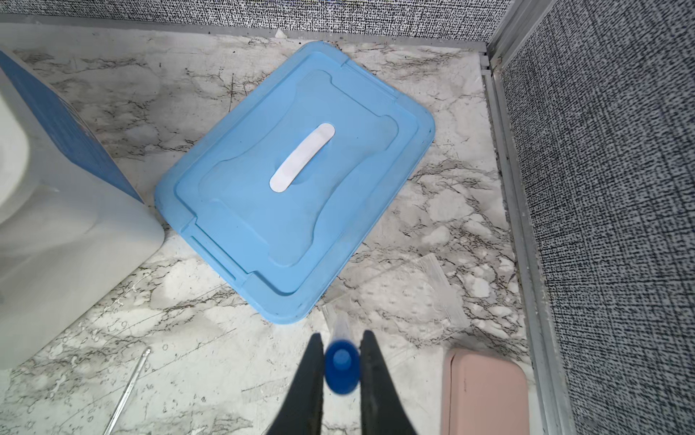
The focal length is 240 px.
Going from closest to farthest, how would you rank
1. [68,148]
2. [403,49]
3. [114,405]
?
[68,148], [114,405], [403,49]

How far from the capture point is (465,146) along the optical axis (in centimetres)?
34.3

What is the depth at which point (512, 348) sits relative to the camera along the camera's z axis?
268 millimetres

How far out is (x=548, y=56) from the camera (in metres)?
0.348

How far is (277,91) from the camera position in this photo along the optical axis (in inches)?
13.68

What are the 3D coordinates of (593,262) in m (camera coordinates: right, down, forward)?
(0.293, 0.057, 0.277)

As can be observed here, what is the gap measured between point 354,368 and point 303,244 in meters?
0.208

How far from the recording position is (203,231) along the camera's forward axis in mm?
284

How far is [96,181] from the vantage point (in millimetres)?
214

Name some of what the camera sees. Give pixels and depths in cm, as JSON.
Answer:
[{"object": "blue-capped tube", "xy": [341, 363], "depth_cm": 8.0}, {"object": "pink case", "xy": [485, 392], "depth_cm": 22.8}]

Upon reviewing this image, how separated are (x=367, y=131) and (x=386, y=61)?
137 mm

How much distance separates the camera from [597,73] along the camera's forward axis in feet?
0.925

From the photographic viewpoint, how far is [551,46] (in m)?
0.343

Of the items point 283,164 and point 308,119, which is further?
point 308,119

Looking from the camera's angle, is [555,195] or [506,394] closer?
[506,394]

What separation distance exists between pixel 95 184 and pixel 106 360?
0.177m

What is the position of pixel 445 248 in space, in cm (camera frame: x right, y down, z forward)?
(13.3, 4.6, 29.9)

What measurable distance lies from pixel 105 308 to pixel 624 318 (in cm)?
54.9
